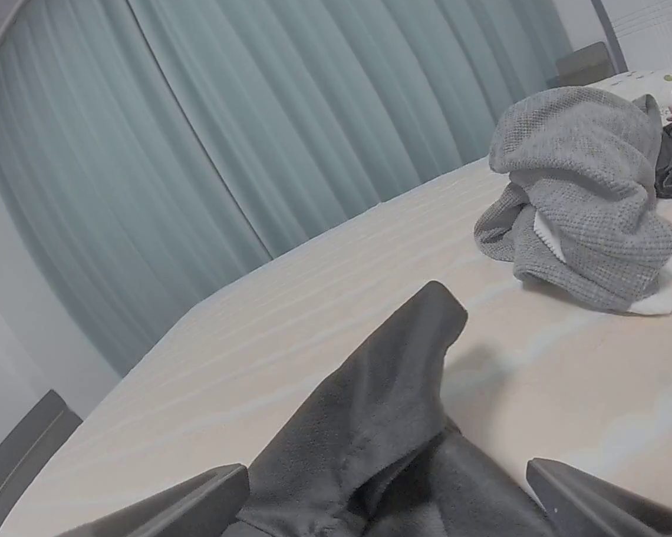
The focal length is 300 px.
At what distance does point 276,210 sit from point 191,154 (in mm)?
494

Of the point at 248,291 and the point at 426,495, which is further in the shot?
the point at 248,291

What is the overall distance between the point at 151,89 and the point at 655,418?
1.84m

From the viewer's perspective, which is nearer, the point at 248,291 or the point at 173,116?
the point at 248,291

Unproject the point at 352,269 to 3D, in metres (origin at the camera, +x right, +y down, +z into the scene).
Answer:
(0.025, 0.002, 0.470)

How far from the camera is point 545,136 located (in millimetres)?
192

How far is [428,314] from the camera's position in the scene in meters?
0.13

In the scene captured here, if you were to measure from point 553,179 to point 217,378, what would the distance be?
404mm

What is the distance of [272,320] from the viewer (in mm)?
453

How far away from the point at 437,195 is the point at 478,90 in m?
0.84

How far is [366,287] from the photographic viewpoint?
0.37 meters

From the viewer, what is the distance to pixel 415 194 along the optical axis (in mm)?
862

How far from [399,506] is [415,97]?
4.569 feet

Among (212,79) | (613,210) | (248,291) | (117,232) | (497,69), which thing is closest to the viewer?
(613,210)

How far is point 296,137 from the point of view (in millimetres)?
1304

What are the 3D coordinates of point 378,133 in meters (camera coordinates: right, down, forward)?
(0.168, -0.575, 1.255)

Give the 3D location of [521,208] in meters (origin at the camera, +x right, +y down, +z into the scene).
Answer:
(0.169, -0.060, 0.252)

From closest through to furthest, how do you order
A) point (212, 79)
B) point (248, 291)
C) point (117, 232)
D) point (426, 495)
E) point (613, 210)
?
point (426, 495) < point (613, 210) < point (248, 291) < point (212, 79) < point (117, 232)

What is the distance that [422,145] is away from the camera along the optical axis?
4.094 feet

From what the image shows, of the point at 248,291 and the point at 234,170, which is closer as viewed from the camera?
the point at 248,291

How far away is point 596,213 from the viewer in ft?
0.43

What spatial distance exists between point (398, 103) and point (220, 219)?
95.8cm

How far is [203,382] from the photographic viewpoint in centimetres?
37.7
